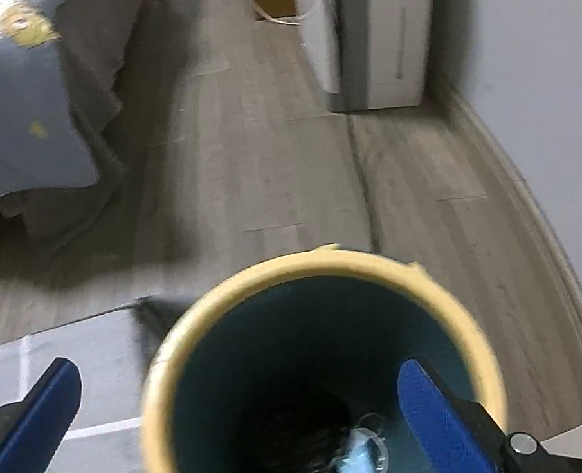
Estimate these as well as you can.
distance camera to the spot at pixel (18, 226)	29 inches
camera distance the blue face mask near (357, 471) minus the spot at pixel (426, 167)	-14 inches
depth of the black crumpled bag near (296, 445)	17 inches
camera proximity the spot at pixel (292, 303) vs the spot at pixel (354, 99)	The spot at pixel (292, 303)
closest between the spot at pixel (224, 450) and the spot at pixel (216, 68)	The spot at pixel (224, 450)
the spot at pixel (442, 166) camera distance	30 inches
